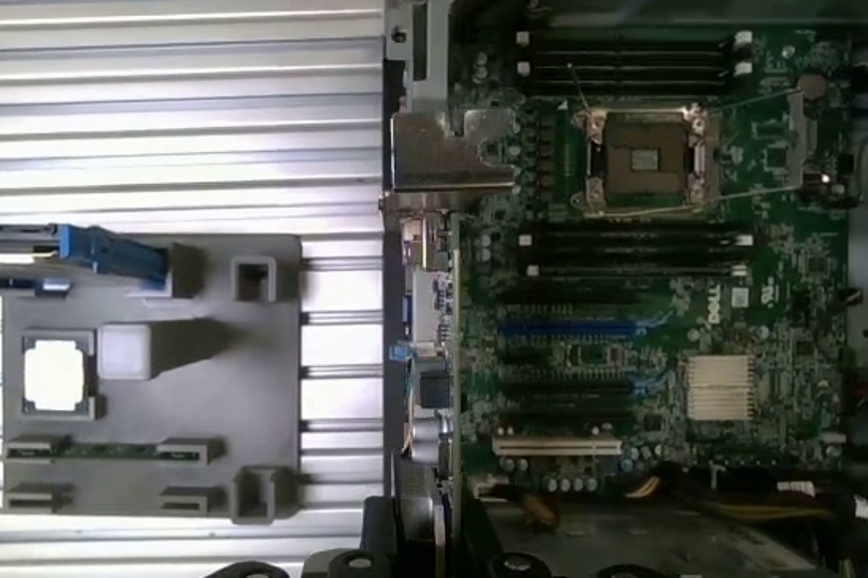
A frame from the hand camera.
Prompt: For a two-finger grasp, how wide is the CPU socket at <651, 159>? In m, please.
Response: roughly 0.085 meters

Prompt: Between the motherboard at <654, 296> and the CPU socket at <651, 159>, what's the distance? In m, please.
Response: roughly 0.095 meters

Prompt: So how far away from us is the CPU socket at <651, 159> in this picture? In m, please.
Response: roughly 0.425 meters

